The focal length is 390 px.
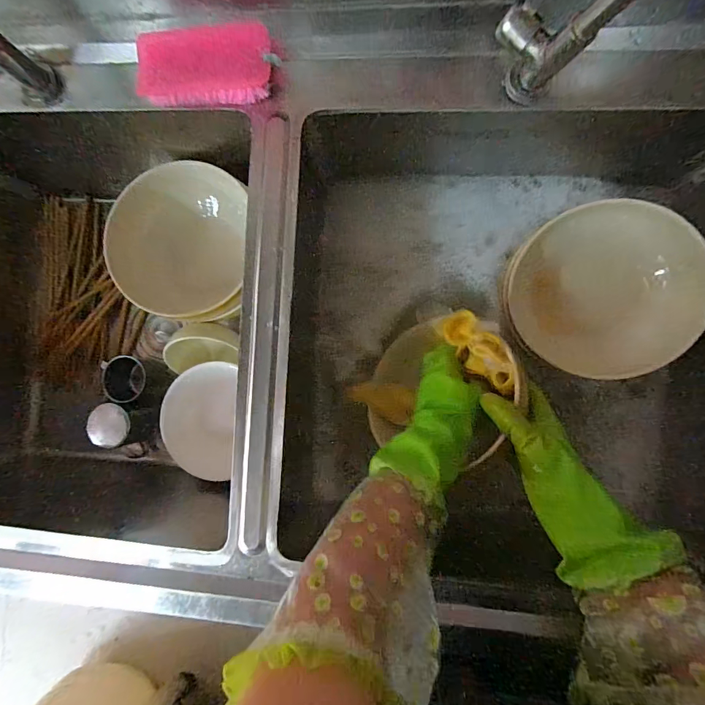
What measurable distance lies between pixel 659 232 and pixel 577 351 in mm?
173

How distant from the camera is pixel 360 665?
0.718ft

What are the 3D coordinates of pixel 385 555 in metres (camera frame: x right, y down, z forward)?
(0.025, 0.152, 0.295)

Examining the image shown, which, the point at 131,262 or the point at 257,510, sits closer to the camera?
the point at 257,510

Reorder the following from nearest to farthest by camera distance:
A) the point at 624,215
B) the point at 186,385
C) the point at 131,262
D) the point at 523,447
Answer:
the point at 523,447, the point at 624,215, the point at 131,262, the point at 186,385

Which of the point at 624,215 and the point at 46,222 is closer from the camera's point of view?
the point at 624,215

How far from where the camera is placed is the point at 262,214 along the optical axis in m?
0.39

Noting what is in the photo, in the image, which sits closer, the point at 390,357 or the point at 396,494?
the point at 396,494

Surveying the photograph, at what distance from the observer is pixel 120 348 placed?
67.0 cm

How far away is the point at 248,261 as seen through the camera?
1.301 ft

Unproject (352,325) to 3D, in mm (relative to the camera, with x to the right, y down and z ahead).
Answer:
(0, -38, 550)

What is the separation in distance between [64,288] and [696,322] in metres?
0.90

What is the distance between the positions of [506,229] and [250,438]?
1.342ft

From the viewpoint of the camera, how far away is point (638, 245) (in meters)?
0.47

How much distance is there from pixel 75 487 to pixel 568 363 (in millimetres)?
790

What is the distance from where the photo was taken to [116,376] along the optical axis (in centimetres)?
60.8

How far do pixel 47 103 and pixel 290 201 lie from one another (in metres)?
0.30

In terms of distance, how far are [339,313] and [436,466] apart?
0.849ft

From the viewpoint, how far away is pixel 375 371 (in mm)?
554

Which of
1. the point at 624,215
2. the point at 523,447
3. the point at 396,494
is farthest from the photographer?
the point at 624,215

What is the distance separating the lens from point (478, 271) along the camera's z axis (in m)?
0.51

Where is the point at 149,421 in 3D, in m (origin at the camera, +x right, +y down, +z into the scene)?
(-0.334, 0.113, 0.645)

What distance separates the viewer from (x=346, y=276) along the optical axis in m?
0.54
